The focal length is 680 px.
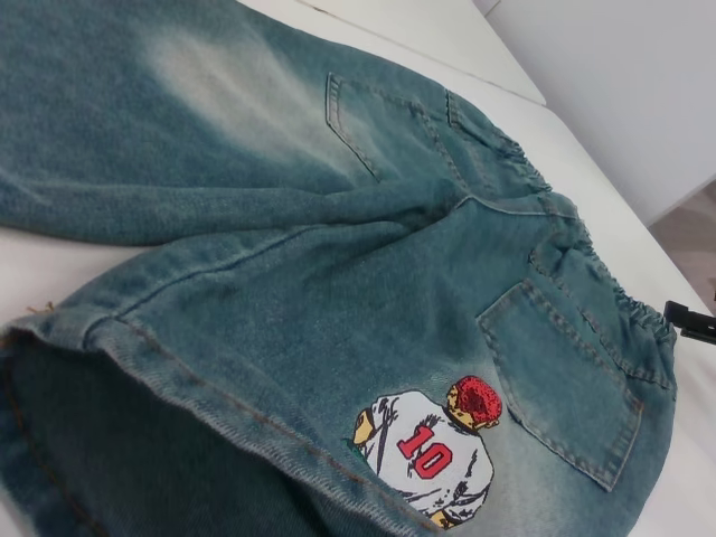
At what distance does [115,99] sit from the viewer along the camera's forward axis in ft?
1.00

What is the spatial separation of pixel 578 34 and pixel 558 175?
1.052 ft

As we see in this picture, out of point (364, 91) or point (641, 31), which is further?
point (641, 31)

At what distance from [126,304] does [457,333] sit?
188 millimetres

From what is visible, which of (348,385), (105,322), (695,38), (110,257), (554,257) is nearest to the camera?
(105,322)

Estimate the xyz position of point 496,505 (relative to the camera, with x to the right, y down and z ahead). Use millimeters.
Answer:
(62, 100, 294)

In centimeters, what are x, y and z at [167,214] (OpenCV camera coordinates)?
(-7.0, -2.2, 26.1)

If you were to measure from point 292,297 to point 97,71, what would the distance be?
0.14 metres

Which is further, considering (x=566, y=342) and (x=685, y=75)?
(x=685, y=75)

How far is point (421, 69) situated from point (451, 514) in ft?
1.53

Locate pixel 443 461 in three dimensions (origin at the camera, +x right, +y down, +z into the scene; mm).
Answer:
(40, 81, 293)

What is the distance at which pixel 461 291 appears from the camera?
399 mm

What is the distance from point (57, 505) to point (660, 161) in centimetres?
88.7

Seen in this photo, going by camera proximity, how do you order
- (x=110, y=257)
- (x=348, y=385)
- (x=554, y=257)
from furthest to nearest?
1. (x=554, y=257)
2. (x=348, y=385)
3. (x=110, y=257)

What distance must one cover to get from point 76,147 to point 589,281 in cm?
40.4

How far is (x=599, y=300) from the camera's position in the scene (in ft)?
1.75

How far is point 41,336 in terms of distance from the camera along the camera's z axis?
7.80 inches

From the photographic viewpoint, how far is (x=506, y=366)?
1.275ft

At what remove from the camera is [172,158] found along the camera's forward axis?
0.30m

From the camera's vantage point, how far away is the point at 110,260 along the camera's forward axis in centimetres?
25.0

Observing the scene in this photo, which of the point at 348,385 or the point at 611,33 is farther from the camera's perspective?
the point at 611,33

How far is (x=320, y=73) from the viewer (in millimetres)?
459

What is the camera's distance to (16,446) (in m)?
0.18
